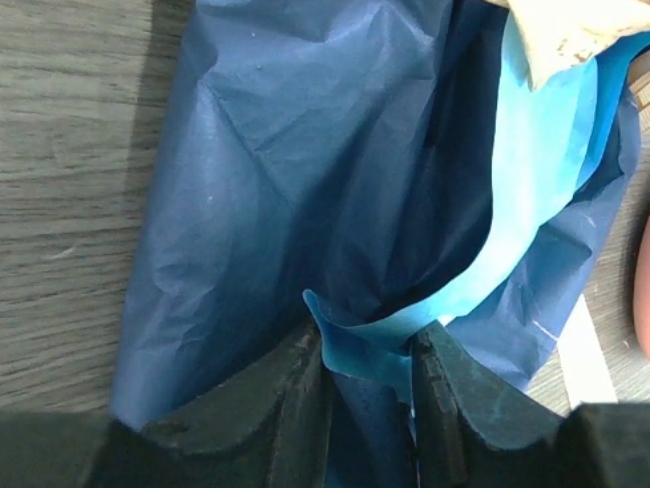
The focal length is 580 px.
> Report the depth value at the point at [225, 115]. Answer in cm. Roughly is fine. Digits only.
11
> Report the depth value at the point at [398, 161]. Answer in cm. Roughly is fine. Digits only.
12
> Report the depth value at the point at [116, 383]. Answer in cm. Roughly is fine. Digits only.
11
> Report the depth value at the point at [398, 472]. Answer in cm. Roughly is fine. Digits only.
13
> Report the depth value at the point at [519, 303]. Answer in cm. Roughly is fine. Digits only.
15
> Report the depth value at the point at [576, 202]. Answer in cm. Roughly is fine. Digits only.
14
